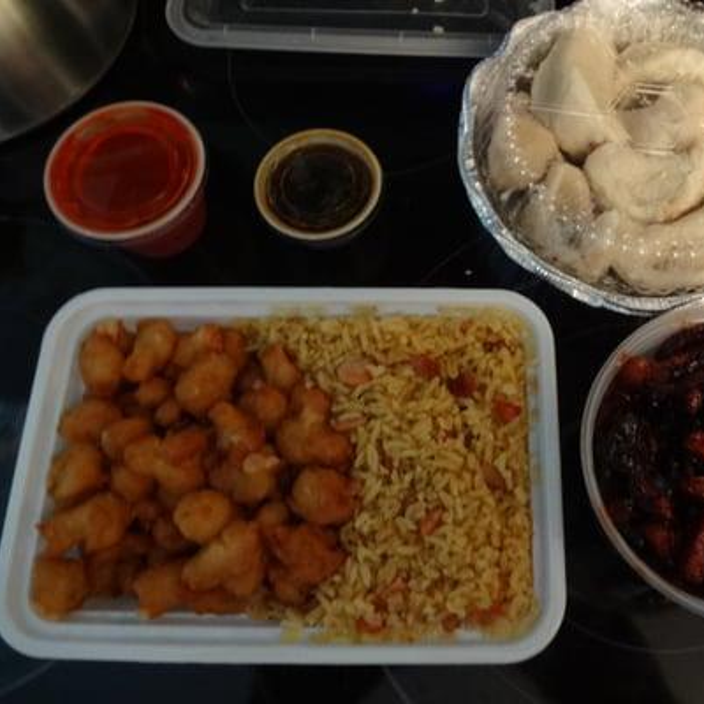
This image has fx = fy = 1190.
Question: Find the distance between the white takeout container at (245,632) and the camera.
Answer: about 19.2 inches

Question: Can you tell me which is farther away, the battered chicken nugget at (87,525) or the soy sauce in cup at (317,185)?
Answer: the soy sauce in cup

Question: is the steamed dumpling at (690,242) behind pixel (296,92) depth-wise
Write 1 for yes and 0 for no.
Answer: 0

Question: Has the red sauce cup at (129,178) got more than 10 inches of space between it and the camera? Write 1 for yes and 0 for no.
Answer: 1

